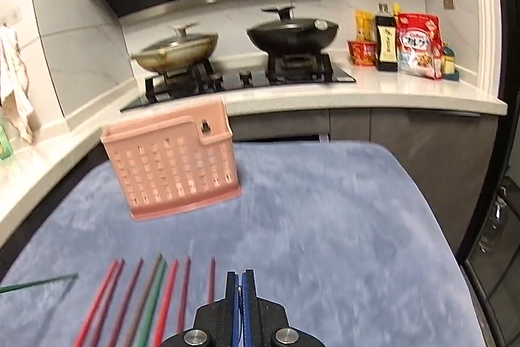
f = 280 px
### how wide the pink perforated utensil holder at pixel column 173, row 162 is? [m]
roughly 0.178 meters

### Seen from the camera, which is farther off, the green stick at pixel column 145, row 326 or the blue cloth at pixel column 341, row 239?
the blue cloth

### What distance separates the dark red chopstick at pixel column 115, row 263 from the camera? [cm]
roughly 36.2 centimeters

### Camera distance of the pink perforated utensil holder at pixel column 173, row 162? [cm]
roughly 39.5 centimeters

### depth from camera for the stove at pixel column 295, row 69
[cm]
roughly 86.9 centimeters

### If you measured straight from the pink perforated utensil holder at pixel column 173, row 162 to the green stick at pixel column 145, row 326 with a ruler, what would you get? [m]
roughly 0.226 meters

